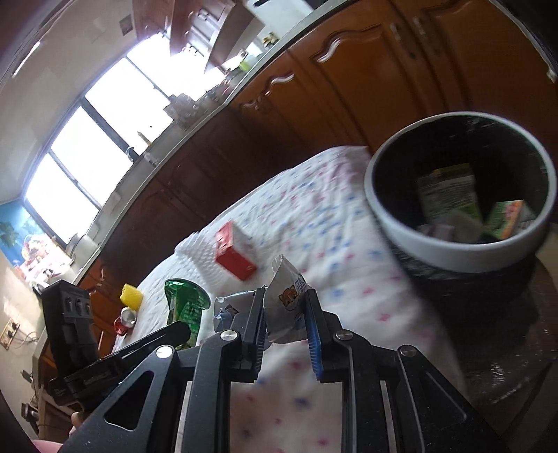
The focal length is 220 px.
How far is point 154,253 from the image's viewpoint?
4.599 ft

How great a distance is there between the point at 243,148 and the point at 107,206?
140.5cm

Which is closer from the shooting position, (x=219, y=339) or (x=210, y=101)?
(x=219, y=339)

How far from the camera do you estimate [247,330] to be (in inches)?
3.48

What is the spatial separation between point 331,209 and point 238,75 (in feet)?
5.229

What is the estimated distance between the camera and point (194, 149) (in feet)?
4.364

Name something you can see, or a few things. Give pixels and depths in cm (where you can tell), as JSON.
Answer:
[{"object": "white-rimmed bin", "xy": [460, 251], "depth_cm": 10.0}, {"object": "wide window", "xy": [101, 149]}]

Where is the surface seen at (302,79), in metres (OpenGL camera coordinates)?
(0.074, 0.629, -0.677)

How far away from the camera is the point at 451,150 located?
194 millimetres

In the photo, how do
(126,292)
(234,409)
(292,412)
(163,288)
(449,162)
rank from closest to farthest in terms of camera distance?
(292,412) < (234,409) < (449,162) < (163,288) < (126,292)

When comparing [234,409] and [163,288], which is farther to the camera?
[163,288]

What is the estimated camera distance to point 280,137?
4.006ft

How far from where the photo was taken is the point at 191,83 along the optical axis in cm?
160.8

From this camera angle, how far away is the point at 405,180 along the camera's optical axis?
232mm

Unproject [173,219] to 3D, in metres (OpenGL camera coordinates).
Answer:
(-0.797, 0.146, -1.411)

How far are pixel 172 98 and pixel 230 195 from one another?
1.109 metres

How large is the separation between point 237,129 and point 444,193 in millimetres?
1504

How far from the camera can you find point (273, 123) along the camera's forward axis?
113.2 centimetres
